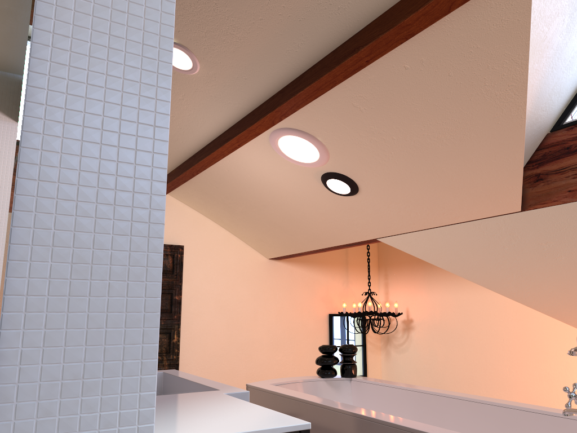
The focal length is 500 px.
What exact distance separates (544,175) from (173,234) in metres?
2.87

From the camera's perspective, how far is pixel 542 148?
2420 millimetres

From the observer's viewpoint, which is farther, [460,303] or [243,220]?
[460,303]

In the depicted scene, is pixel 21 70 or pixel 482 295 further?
pixel 482 295

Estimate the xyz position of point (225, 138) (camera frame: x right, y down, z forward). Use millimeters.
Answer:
(-374, -575, 2946)

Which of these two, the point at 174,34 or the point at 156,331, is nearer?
the point at 156,331

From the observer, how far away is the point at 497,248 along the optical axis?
271 cm

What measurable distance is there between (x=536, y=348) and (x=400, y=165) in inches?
83.5

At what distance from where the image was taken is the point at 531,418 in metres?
2.15

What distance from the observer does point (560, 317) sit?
2677 millimetres

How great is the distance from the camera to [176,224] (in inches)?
167

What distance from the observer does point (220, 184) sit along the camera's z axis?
366 cm

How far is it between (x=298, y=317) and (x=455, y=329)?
1422mm

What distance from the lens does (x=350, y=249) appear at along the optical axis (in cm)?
519

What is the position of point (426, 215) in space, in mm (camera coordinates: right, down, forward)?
(792, -123, 2870)

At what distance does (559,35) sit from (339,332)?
11.5 feet

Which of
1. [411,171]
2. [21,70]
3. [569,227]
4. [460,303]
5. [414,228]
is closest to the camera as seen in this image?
[21,70]

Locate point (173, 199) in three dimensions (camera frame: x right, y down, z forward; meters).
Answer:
(-0.98, -0.31, 4.28)

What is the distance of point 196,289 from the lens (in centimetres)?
426

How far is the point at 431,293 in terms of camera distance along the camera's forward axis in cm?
468

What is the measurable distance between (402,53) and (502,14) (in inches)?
15.8

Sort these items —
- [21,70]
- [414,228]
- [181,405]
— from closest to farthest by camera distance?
[21,70], [181,405], [414,228]

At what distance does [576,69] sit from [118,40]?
87.1 inches
